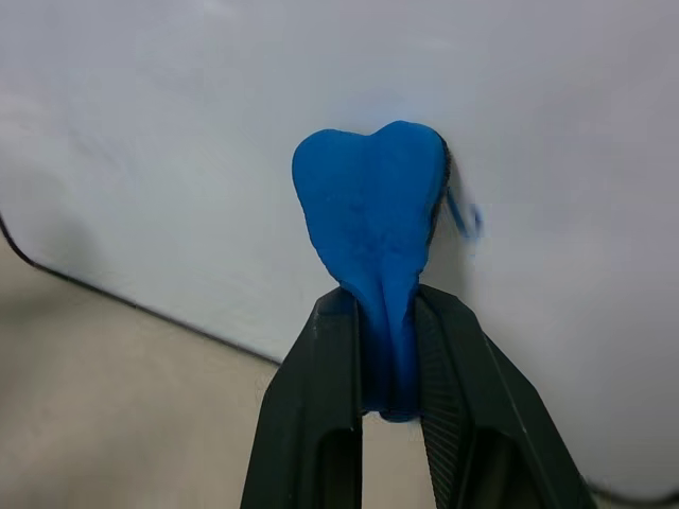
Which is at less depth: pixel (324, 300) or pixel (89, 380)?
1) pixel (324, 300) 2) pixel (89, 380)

1

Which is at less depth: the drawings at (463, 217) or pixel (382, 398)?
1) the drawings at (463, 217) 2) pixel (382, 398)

2

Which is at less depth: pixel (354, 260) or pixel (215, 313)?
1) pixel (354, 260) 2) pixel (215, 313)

1

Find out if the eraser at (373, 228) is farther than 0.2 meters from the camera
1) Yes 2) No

2

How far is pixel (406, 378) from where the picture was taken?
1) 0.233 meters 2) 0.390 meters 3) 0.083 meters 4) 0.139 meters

3

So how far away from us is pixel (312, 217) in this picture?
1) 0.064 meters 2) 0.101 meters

2

